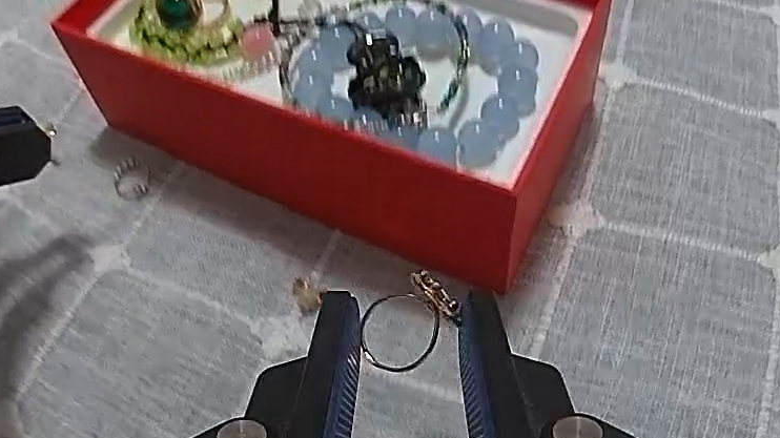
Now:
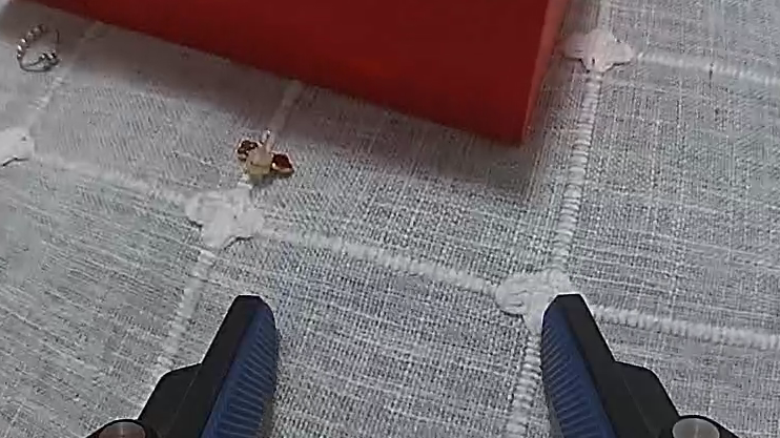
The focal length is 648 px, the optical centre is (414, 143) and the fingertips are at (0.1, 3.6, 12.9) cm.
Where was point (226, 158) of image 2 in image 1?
[283, 290]
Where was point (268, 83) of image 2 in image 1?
[317, 230]
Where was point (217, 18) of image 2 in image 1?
[279, 182]
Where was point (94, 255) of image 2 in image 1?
[177, 354]
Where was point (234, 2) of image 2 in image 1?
[293, 175]
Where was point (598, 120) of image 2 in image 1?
[568, 279]
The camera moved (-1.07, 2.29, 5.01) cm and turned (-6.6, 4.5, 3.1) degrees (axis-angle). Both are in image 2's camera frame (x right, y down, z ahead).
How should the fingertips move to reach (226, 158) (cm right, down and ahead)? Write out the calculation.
Same point in image 1: (283, 290)
Lens distortion: too large to triangulate
Depth: about 15.1 cm
Right of the camera = (x - centre x) * depth / focal length = (226 - 414) * 15.1 / 648 = -4.4 cm
Down from the camera = (y - centre y) * depth / focal length = (158 - 143) * 15.1 / 648 = 0.3 cm
Offset = (right, down, depth) - fingertips = (-4.4, 0.3, 15.1) - (0.1, 3.6, 12.9) = (-4.5, -3.3, 2.2) cm
Would closing now pinch that exact spot? no
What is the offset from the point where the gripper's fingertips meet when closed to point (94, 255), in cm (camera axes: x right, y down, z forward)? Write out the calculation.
Same point in image 1: (177, 354)
Lens distortion: too large to triangulate
Depth: about 13.6 cm
Right of the camera: about -7.4 cm
Down from the camera: about 2.6 cm
Offset = (right, down, depth) - fingertips = (-7.4, 2.6, 13.6) - (0.1, 3.6, 12.9) = (-7.5, -1.0, 0.7) cm
Would closing now pinch that exact spot? no
